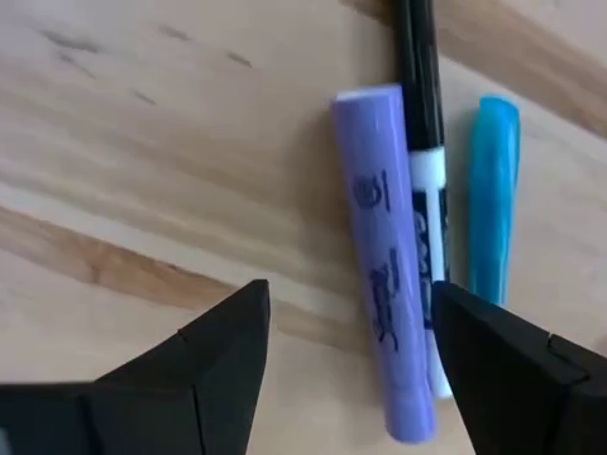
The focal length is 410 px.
* **point column 42, row 218 z distance from camera:** 129 millimetres
* **point column 226, row 376 z distance from camera:** 70 millimetres
* **point column 493, row 228 z distance from camera:** 122 millimetres
* **point column 477, row 351 z distance from camera:** 80 millimetres
